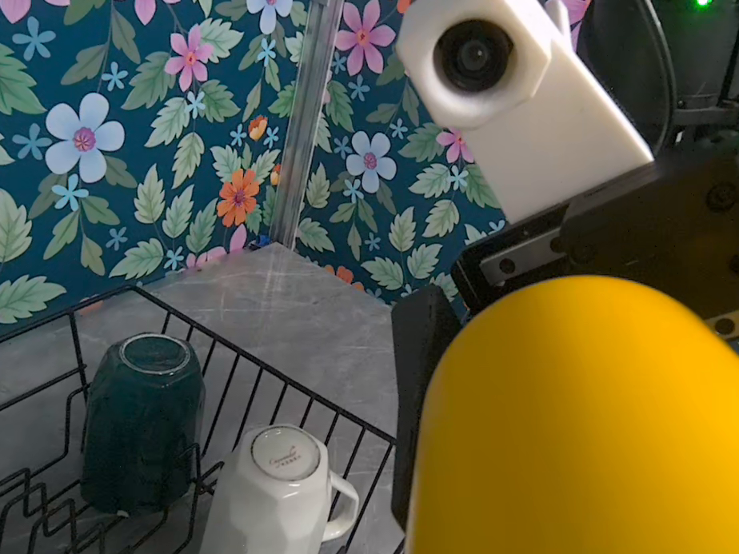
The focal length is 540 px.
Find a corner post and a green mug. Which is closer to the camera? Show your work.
Corner post: at (318, 79), depth ~ 82.6 cm
Green mug: at (141, 419), depth ~ 37.9 cm
Depths: 37.9 < 82.6
Closer to the camera: green mug
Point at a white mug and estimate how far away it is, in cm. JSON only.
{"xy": [268, 528], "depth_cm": 33.7}
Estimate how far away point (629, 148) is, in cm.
16.0
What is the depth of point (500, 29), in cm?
13.9
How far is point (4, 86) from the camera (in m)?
0.474
